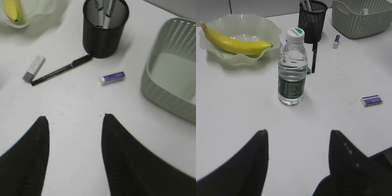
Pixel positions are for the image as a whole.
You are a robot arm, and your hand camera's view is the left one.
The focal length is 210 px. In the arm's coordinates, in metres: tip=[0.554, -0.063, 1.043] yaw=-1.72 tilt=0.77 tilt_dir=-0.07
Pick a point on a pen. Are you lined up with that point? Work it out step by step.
Pen: at (61, 69)
Spot straight below the gripper: (85, 151)
Error right in the picture ≈ -0.043 m
Error up in the picture ≈ 0.158 m
Picture right, in the arm's axes = (cos(yaw), sin(yaw)) = (cos(-1.72), sin(-1.72)) = (-0.149, -0.989)
Picture up, in the arm's axes = (-sin(yaw), cos(yaw)) = (0.989, -0.149)
Move = error right · picture right + error up · picture up = -0.043 · (-0.149, -0.989) + 0.158 · (0.989, -0.149) = (0.163, 0.019) m
Target = tip + move = (0.554, -0.063) + (0.163, 0.019) = (0.717, -0.044) m
Distance to move = √(0.163² + 0.019²) = 0.164 m
Lined up (within 0.02 m)? 0.164 ≥ 0.02, so no
